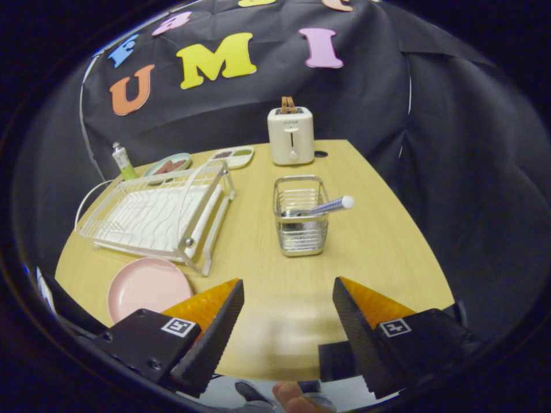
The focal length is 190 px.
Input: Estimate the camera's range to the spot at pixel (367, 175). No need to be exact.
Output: 45 centimetres
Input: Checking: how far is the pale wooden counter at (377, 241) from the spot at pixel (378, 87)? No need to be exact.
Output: 78 centimetres
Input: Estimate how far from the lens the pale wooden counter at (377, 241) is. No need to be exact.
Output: 27 centimetres
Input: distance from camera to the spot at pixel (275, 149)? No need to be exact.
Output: 49 centimetres
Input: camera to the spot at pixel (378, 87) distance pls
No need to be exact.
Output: 55 centimetres
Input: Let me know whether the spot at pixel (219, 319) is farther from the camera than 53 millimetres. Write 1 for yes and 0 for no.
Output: 1
